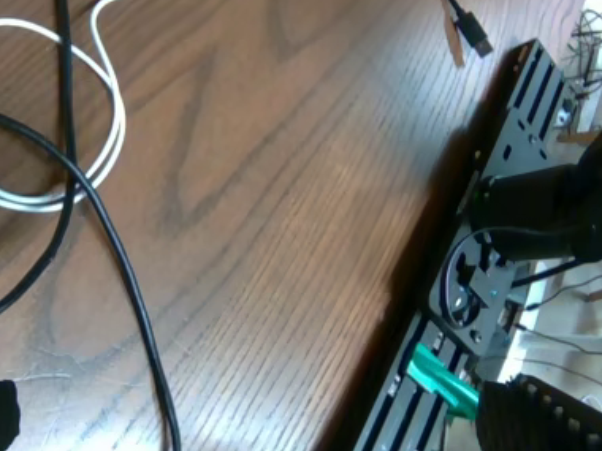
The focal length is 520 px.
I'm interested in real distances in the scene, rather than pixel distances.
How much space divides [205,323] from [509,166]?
0.908 feet

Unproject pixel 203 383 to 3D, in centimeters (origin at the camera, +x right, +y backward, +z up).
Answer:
(-5.3, -27.3, -8.5)

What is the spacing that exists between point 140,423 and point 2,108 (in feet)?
0.550

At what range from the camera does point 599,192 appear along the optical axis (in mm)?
307

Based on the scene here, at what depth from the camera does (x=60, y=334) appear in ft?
0.764

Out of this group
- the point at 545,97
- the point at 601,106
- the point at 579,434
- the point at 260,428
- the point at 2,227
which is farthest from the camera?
the point at 601,106

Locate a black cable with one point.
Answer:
(144,333)

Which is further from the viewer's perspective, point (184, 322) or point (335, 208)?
point (335, 208)

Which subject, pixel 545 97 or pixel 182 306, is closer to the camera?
pixel 182 306

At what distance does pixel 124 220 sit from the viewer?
0.850ft

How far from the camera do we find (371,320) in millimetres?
352

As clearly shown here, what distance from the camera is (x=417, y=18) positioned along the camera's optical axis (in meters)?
0.428

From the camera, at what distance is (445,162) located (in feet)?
1.387

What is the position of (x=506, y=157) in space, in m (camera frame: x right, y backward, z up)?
(0.161, -0.424, 0.054)

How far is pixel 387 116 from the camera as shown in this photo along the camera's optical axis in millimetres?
389

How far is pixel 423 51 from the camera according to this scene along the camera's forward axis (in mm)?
426

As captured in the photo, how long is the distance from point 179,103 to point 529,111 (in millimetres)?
326

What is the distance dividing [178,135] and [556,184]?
243mm
